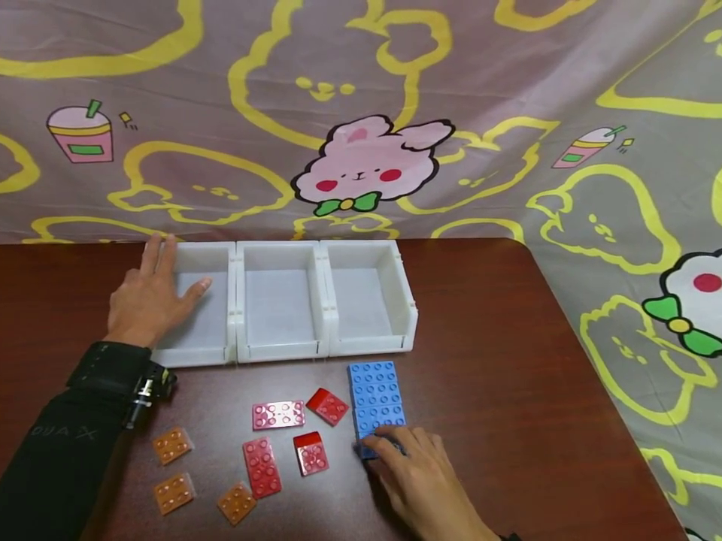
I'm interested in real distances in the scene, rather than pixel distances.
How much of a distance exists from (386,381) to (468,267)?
30.5 centimetres

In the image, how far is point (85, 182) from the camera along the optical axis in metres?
0.395

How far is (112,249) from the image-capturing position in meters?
0.534

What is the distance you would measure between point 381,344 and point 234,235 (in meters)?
0.307

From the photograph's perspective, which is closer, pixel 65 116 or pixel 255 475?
pixel 65 116

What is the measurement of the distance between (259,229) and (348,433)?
357mm

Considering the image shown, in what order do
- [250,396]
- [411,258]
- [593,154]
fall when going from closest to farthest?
1. [250,396]
2. [593,154]
3. [411,258]

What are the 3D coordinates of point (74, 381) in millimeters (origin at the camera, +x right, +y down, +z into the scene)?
(-275, 118, 317)

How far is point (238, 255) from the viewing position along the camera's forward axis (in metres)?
0.485

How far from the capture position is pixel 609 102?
45.2 cm

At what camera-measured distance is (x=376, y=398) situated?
1.571 feet

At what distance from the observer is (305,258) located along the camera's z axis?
584mm

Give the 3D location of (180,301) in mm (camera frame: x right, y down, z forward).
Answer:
(-219, 41, 416)

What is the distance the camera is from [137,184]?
42.1 cm

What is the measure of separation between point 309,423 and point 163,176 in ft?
1.286

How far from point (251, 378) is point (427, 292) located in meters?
0.328

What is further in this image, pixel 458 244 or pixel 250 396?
pixel 458 244

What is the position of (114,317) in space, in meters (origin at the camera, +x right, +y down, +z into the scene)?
(-0.279, 0.059, 0.381)

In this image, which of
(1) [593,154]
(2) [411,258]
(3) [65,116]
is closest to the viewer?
(3) [65,116]

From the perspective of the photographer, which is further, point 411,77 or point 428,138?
point 428,138

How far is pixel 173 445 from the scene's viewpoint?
15.40 inches

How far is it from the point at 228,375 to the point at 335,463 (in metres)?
0.182

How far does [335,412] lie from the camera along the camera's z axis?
463mm
